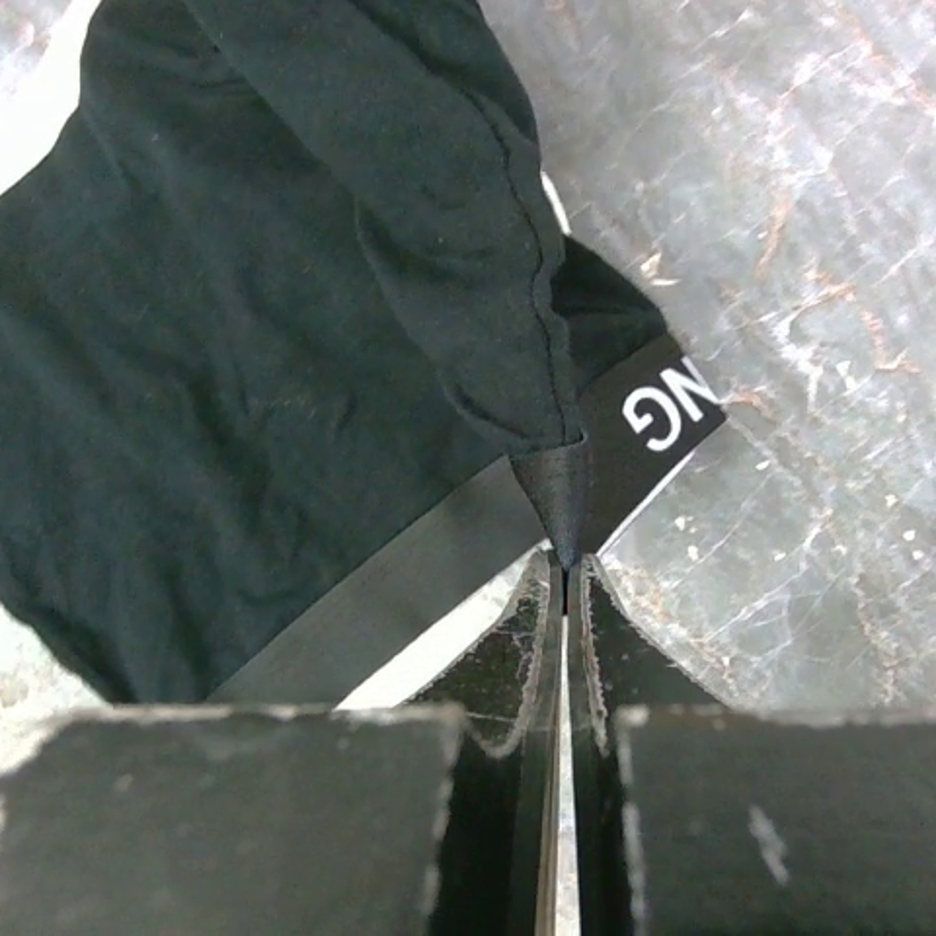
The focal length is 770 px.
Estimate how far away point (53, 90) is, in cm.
24.4
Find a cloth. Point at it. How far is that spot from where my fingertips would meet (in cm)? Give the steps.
Where the fingertips would meet: at (567, 576), depth ≈ 14.9 cm
Cloth: at (283, 291), depth ≈ 24.7 cm
Ahead = object depth - fingertip depth = 24.7 - 14.9 = 9.8 cm
Right of the fingertips ≈ -9.4 cm
Down from the fingertips ≈ -7.9 cm
Straight-line distance = √(ahead² + right² + down²) = √(9.8² + (-9.4)² + (-7.9)²) = 15.7 cm
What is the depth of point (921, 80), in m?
0.254
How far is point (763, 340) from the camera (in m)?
0.253
